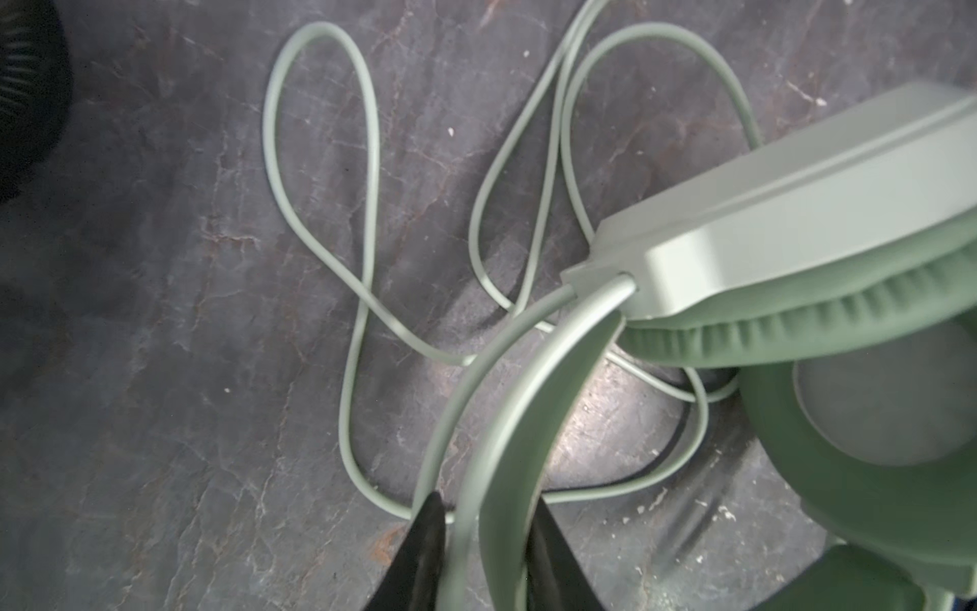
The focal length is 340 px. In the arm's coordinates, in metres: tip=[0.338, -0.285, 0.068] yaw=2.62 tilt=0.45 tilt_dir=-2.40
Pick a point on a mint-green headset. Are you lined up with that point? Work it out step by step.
Mint-green headset: at (805, 255)
Spot straight below the gripper: (461, 425)
Gap right in the image ≈ 0.064 m
Gap up in the image ≈ 0.062 m
Image right, in the arm's axes = (cos(yaw), sin(yaw)) = (cos(2.62), sin(2.62)) = (-0.867, 0.498)
Image up, in the arm's axes = (-sin(yaw), cos(yaw)) = (-0.498, -0.867)
Move = gap right × image right + gap up × image up = 0.064 × (-0.867, 0.498) + 0.062 × (-0.498, -0.867) = (-0.086, -0.022) m
New position = tip + move = (0.338, -0.285) + (-0.086, -0.022) = (0.252, -0.307) m
Distance to move = √((-0.086)² + (-0.022)²) = 0.089 m
Lined up (within 0.02 m)? 0.089 ≥ 0.02, so no
